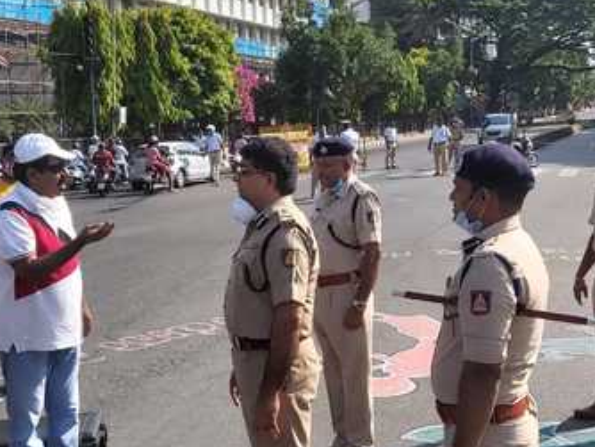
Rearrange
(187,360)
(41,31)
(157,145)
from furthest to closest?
(41,31) > (157,145) > (187,360)

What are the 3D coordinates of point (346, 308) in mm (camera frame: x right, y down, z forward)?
(282, 491, 5344)

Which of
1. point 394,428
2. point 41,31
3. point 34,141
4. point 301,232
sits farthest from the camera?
point 41,31

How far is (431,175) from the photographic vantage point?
28533mm

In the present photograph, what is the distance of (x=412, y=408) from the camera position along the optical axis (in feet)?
21.0

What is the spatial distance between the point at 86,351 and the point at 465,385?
18.9ft

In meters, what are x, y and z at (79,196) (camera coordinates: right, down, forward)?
(-6.00, -0.74, 25.43)

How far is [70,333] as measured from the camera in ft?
15.2

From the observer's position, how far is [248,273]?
3.73 m

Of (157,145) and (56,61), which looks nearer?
(157,145)

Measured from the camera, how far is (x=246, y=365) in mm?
3819

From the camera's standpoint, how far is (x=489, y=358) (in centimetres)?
289

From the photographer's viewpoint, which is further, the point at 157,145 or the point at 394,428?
the point at 157,145

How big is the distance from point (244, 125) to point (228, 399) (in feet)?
139

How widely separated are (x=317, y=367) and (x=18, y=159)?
1.80 metres

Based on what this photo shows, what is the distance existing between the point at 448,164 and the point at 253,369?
27024 mm

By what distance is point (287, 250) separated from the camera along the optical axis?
3.62 m

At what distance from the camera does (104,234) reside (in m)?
4.20

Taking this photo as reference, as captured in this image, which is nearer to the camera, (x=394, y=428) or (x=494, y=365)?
(x=494, y=365)

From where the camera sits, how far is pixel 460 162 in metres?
3.24

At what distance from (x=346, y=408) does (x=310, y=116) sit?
152ft

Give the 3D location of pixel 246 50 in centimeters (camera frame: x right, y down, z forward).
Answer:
(-344, -1170, 6253)

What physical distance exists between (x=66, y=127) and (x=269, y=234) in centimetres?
3220
